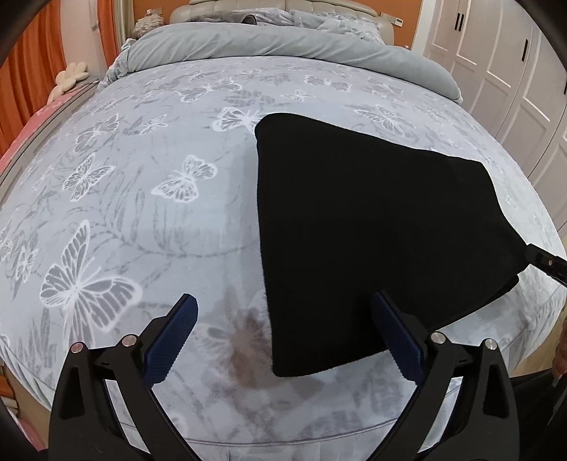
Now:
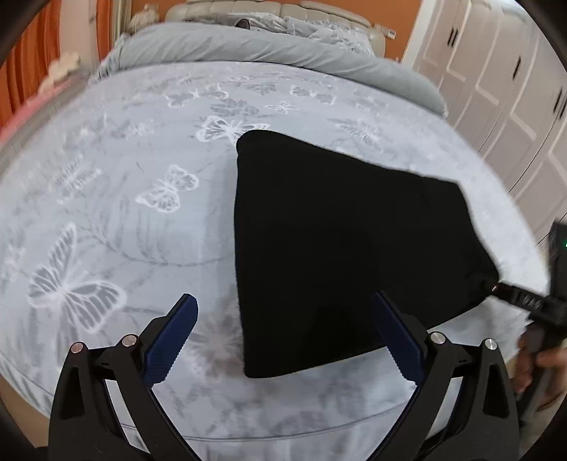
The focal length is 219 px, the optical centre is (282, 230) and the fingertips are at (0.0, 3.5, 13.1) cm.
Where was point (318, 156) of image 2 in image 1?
[341, 139]
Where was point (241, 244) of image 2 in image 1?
[265, 229]
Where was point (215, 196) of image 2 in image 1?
[235, 184]
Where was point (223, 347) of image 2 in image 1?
[248, 343]
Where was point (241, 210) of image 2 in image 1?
[264, 193]
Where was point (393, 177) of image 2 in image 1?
[418, 158]
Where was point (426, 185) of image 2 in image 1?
[451, 166]
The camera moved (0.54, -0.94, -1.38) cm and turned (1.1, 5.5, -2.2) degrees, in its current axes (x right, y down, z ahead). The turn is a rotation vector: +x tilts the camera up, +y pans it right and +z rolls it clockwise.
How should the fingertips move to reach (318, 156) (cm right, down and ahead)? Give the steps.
In image 1: (341, 139)
Lens distortion: too large to triangulate
Estimated depth ≈ 21.6 cm
Right of the camera ≈ 3.8 cm
Down from the camera ≈ -7.6 cm
Offset = (right, down, depth) - fingertips = (3.8, -7.6, 21.6) - (0.0, 3.5, 13.1) = (3.8, -11.1, 8.5) cm
Between the fingers? no
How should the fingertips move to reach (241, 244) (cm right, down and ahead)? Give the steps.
In image 1: (265, 229)
Lens distortion: small
With the camera's turn undone = (265, 229) rotated by (-1.1, -5.5, 2.2) degrees = (244, 232)
Parallax in y = 232 - 244 = -12 px
Pixels from centre = 232 - 230 = 2 px
Depth = (focal length · move down - pixels from centre · move ahead) / parallax = (219 · (-0.94) - 2 · (-1.38)) / (-12) = (-205.86 - (-2.76)) / (-12) = -203.1 / (-12) = 16.9 cm
Right of the camera = (x - centre x) · depth / focal length = (241 - 282) · 16.9 / 219 = -3.2 cm
Down from the camera = (y - centre y) · depth / focal length = (244 - 230) · 16.9 / 219 = 1.1 cm
Offset = (right, down, depth) - fingertips = (-3.2, 1.1, 16.9) - (0.0, 3.5, 13.1) = (-3.2, -2.4, 3.8) cm
Between the fingers? no
